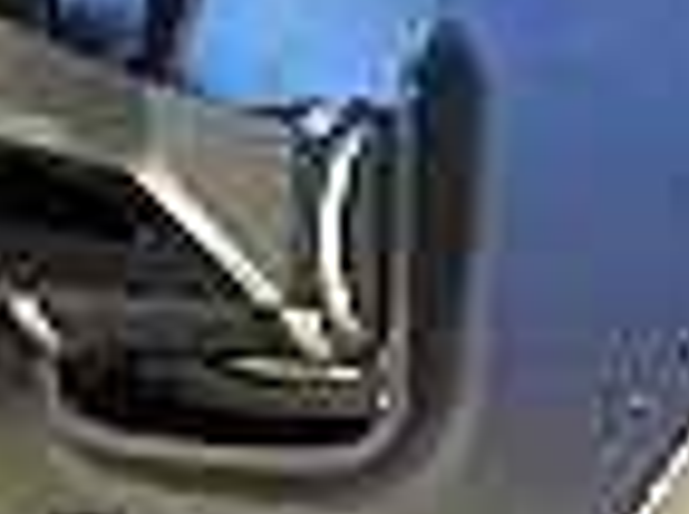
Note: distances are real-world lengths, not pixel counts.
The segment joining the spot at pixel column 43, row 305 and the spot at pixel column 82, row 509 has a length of 13 cm.
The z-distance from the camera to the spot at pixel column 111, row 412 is 48 cm.
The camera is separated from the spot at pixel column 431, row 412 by 39 cm.
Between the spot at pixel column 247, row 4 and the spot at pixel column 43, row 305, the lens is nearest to the spot at pixel column 43, row 305.
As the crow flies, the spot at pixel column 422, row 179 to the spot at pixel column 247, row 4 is 19 cm.
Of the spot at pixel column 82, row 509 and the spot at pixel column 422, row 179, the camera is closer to the spot at pixel column 422, row 179.
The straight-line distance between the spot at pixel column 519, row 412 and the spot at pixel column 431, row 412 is 4 cm.
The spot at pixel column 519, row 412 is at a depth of 38 cm.
